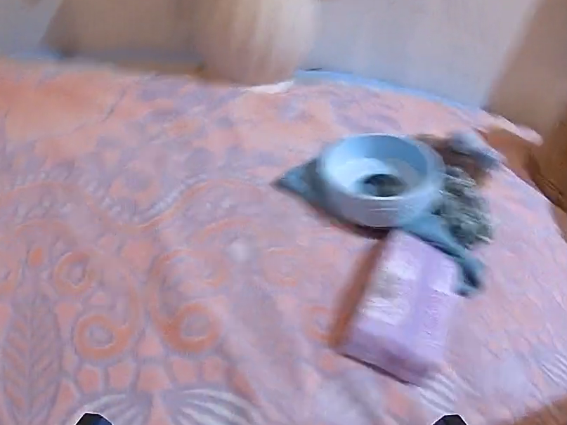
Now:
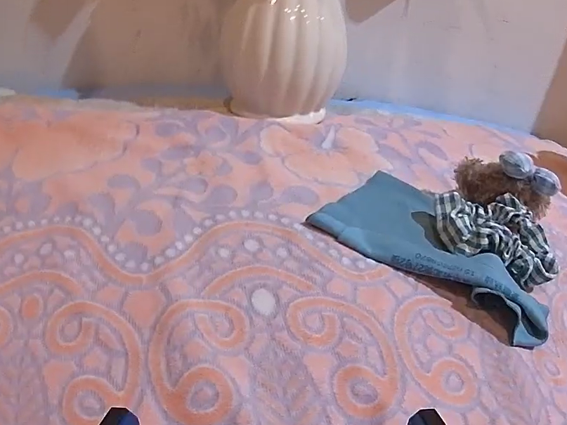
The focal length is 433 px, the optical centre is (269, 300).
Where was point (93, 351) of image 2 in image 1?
[98, 292]
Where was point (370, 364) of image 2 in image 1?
[330, 304]
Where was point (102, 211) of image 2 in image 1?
[95, 168]
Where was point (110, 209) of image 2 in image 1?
[102, 167]
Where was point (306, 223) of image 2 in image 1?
[275, 183]
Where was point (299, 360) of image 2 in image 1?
[272, 298]
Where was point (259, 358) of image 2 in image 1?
[239, 297]
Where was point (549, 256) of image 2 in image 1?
[488, 223]
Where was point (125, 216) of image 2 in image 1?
[116, 174]
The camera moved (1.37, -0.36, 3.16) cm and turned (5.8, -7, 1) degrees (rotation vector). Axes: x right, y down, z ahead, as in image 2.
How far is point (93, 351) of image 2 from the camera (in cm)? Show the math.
In image 1: (98, 292)
Lens distortion: too large to triangulate
Estimated depth ≈ 14.9 cm
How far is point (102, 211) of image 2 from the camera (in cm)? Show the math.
In image 1: (95, 168)
Lens distortion: too large to triangulate
Estimated depth ≈ 20.3 cm
